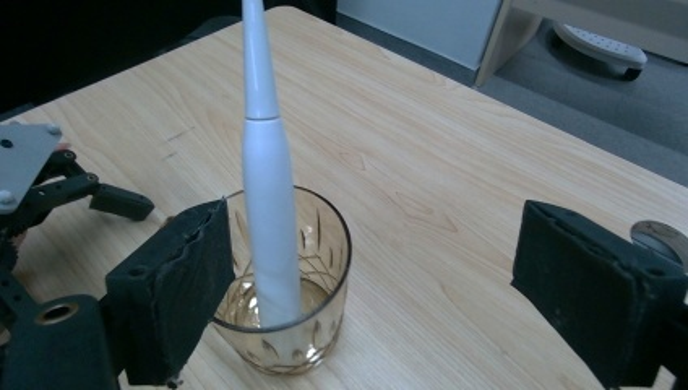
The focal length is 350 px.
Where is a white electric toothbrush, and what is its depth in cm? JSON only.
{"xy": [268, 202], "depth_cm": 16.4}
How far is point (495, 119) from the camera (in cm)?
38.0
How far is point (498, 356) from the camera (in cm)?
23.0
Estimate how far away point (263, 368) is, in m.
0.20
